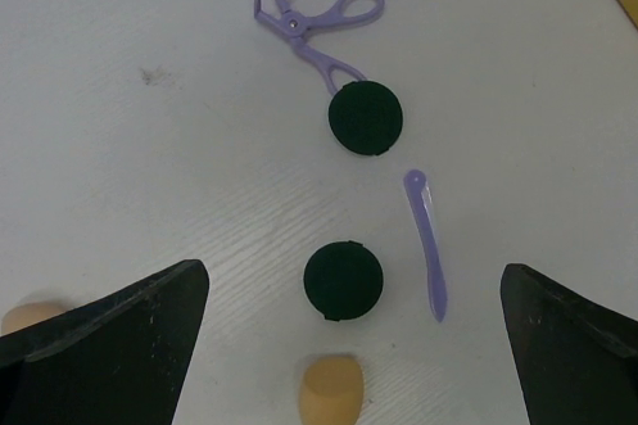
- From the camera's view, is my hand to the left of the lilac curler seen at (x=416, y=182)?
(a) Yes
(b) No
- (a)
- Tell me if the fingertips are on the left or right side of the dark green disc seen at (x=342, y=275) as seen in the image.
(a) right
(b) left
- (a)
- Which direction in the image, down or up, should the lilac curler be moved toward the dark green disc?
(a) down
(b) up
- (a)
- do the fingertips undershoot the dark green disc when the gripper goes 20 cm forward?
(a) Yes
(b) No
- (b)
